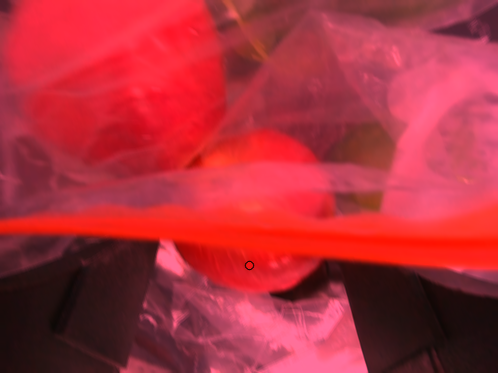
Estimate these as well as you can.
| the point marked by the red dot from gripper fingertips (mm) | 28 |
